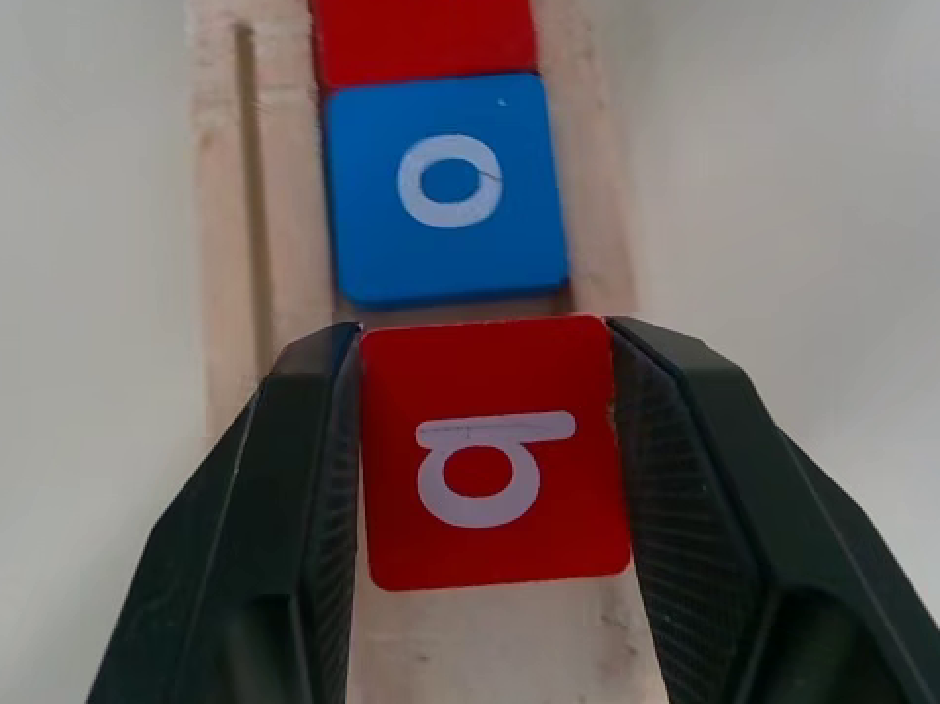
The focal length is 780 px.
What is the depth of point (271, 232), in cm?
11.4
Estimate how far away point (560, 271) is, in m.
0.108
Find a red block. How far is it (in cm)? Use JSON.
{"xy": [489, 452], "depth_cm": 9.5}
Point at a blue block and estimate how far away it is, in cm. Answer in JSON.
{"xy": [442, 177], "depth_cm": 11.0}
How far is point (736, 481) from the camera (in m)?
0.064
